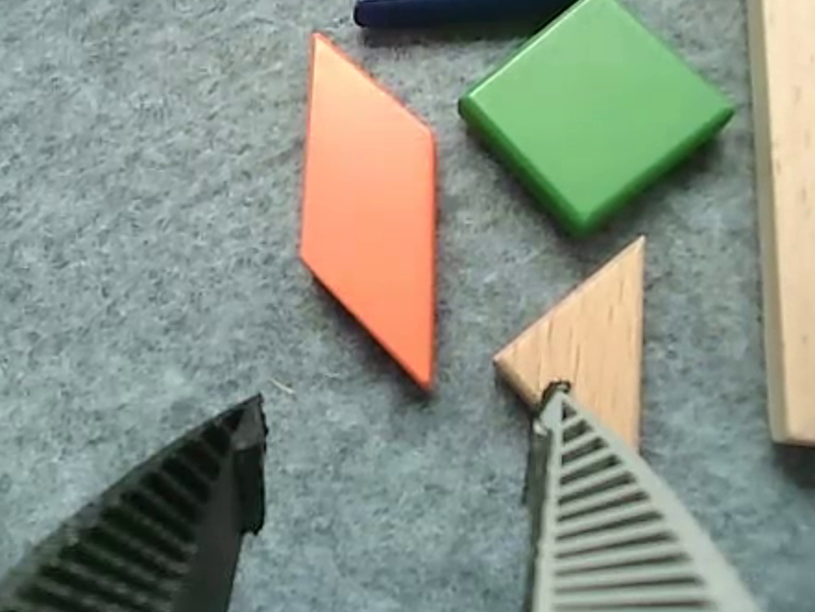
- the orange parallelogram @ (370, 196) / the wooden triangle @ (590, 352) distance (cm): 4.9
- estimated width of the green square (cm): 3.6
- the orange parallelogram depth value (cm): 15.9
